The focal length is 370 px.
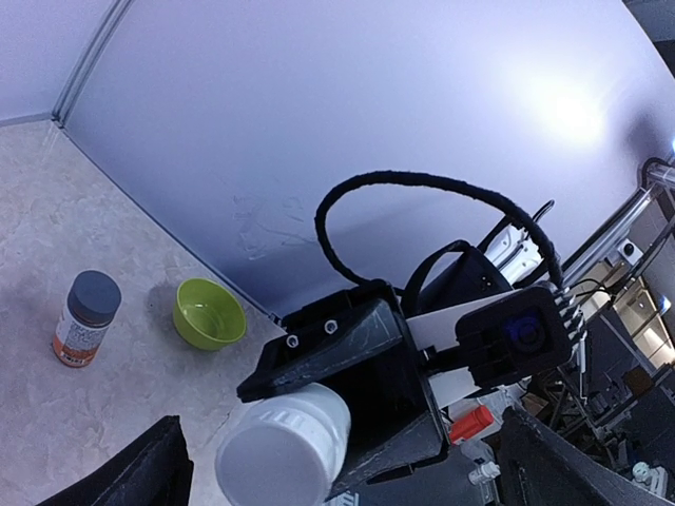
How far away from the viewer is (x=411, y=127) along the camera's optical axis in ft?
1.978

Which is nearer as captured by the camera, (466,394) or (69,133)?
(466,394)

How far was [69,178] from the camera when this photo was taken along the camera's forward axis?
0.504 metres

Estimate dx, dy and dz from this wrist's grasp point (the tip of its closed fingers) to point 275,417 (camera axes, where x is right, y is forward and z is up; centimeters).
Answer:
(-1.7, -1.1, 1.1)

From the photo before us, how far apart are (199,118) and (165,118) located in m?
0.077

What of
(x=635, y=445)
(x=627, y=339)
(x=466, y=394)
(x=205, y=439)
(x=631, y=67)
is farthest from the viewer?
(x=627, y=339)

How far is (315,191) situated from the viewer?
2.164ft

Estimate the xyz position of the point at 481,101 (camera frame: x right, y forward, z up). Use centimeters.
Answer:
(24.5, 57.3, 26.1)

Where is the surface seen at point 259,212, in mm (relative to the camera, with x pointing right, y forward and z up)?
(-147, 683, 77)

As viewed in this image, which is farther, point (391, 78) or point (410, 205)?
point (410, 205)

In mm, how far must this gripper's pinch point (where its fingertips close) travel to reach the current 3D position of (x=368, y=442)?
42

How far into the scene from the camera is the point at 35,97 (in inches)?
19.99

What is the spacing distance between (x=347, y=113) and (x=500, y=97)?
0.883 ft

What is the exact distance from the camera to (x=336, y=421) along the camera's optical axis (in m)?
0.102

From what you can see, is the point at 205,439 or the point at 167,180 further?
the point at 167,180

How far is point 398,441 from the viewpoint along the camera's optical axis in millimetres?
129

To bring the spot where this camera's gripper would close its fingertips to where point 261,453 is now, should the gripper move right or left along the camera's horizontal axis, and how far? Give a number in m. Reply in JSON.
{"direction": "left", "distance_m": 0.019}

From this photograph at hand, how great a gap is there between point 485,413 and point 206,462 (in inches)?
24.30

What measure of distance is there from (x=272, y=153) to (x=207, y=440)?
475mm

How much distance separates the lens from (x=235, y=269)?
731 mm

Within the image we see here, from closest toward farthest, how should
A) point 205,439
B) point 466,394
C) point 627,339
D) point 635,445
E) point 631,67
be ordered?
point 466,394 < point 205,439 < point 631,67 < point 635,445 < point 627,339

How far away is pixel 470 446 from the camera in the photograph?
781 mm

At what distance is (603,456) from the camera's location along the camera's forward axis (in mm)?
2159

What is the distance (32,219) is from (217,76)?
0.397 metres

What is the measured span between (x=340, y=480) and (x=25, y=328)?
1.302 feet

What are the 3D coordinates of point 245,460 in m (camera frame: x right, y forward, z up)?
(-0.022, 0.077, -0.049)

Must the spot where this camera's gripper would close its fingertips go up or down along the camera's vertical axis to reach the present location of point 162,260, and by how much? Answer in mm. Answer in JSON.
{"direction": "up", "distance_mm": 39}
